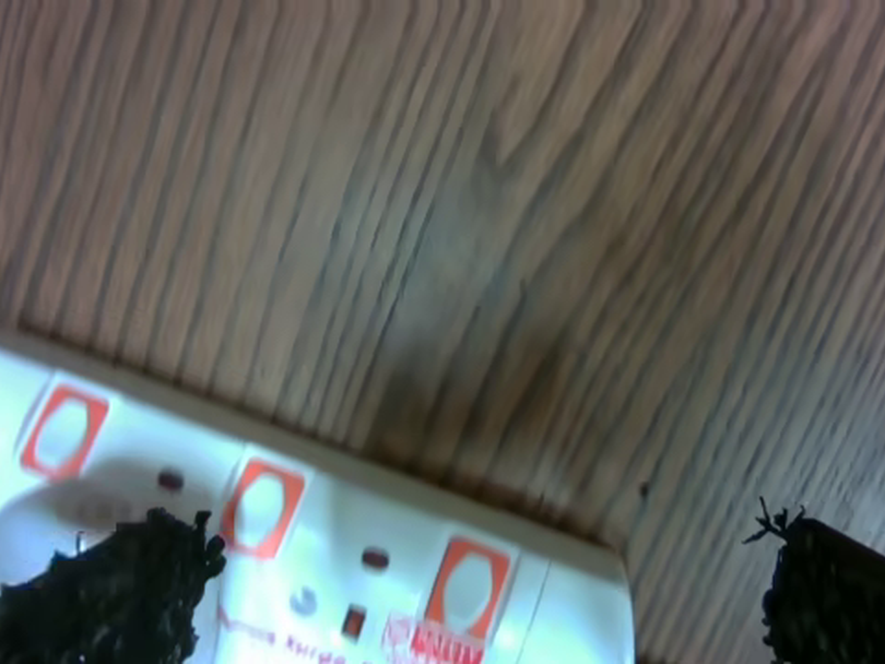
Which way must you shift to be aligned with the white adapter block seen at column 386, row 572: left or right?
Answer:
Left
Please estimate how far the white adapter block seen at column 386, row 572 lies ahead of the gripper tips along its pointing axis.
Answer:
3.4 cm
